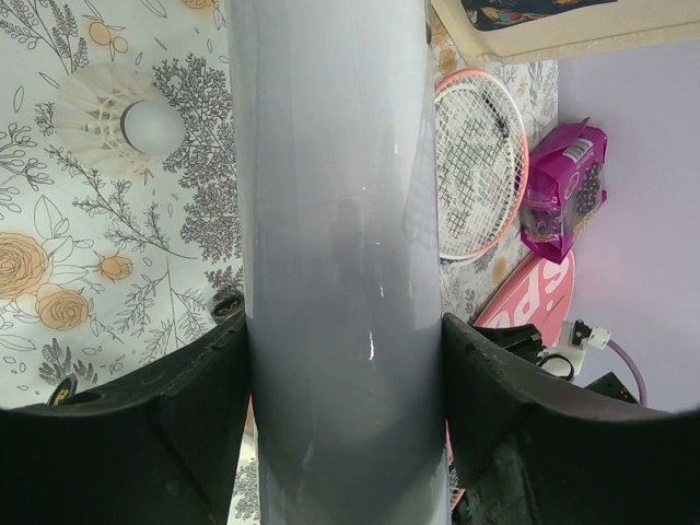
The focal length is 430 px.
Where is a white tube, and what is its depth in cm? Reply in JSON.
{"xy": [331, 76], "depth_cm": 10.3}
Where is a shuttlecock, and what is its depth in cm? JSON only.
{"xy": [115, 120], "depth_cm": 25.6}
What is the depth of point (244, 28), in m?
0.108
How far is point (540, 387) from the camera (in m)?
0.083
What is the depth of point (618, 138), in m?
0.594
